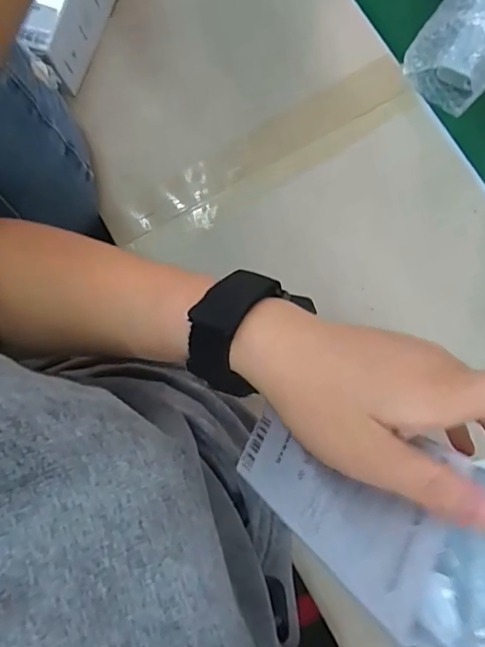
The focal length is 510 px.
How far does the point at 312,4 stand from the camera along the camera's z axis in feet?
1.601

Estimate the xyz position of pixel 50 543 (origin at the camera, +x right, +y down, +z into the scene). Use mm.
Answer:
(-56, 64, 165)

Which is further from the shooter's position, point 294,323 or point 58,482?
point 294,323

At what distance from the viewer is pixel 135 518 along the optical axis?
0.593 ft

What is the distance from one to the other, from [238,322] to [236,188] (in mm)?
315

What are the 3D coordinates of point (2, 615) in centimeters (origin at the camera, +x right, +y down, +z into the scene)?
(-6.3, 7.8, 15.3)

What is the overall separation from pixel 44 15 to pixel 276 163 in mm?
241

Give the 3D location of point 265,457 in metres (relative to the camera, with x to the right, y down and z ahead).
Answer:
(0.016, 0.078, 0.312)

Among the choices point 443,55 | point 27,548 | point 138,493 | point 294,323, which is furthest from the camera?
point 443,55

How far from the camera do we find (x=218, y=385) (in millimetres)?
245

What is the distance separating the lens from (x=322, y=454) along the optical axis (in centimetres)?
19.7

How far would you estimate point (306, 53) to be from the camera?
0.496 metres

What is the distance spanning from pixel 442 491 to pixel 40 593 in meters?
0.129

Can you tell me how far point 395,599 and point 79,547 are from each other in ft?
0.385

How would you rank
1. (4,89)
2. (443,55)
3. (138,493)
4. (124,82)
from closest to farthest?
(138,493) → (4,89) → (443,55) → (124,82)

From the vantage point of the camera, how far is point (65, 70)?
1.628 feet

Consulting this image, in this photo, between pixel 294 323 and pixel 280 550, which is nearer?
pixel 294 323

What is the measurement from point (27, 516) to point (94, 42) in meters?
0.497

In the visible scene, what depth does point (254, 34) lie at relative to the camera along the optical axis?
49.9cm

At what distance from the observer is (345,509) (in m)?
0.238

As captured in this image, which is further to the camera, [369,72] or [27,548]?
[369,72]

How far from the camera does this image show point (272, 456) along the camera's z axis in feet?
0.998

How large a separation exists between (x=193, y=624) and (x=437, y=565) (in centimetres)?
8.9
